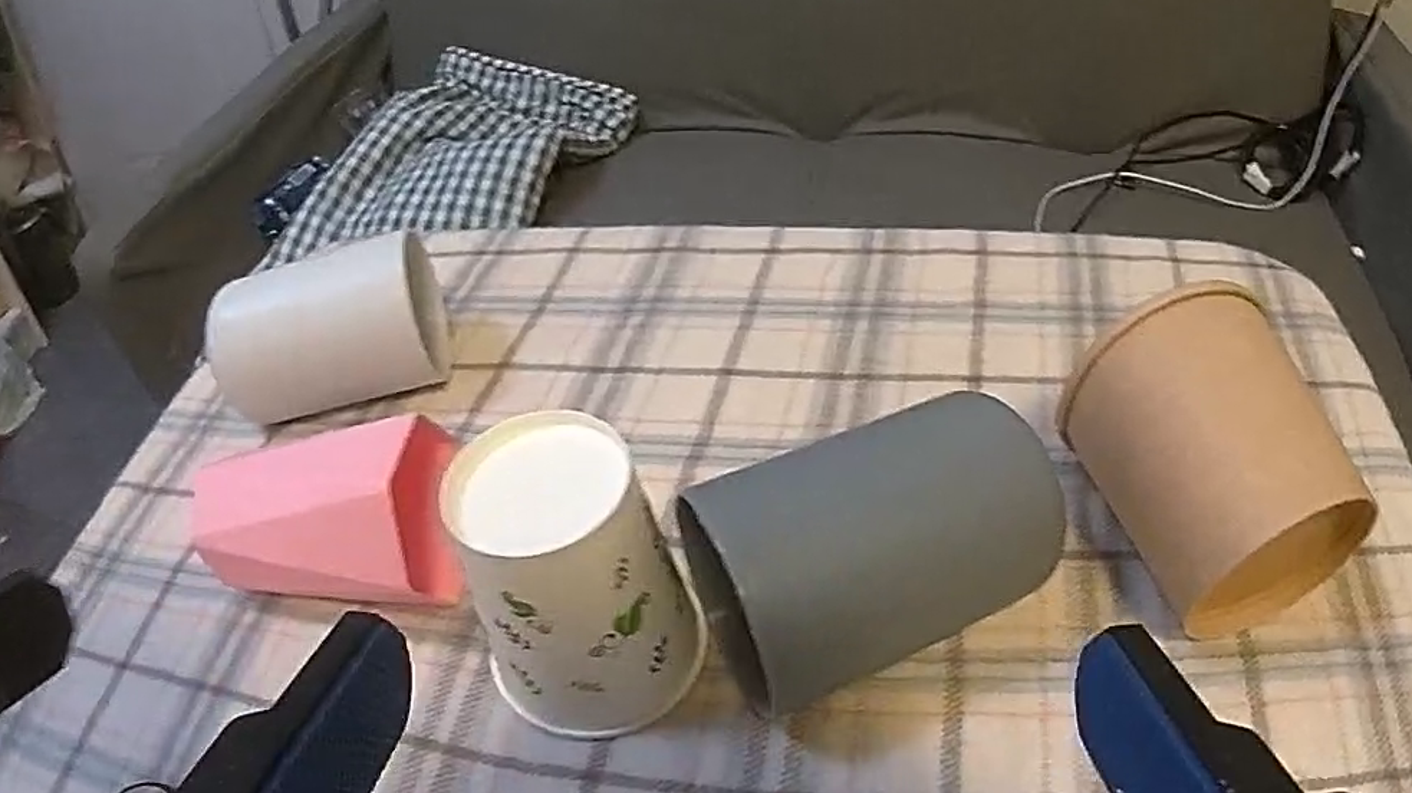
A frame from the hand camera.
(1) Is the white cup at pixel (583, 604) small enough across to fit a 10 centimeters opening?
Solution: yes
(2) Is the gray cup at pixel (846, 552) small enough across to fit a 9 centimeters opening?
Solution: yes
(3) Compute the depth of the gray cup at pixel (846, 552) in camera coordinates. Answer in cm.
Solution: Approximately 22.5 centimeters.
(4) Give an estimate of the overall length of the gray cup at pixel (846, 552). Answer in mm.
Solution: It's 113 millimeters long.
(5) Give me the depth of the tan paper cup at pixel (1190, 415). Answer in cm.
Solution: That's 23.9 centimeters.
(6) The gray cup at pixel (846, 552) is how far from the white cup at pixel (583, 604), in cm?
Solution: That's roughly 6.9 centimeters.
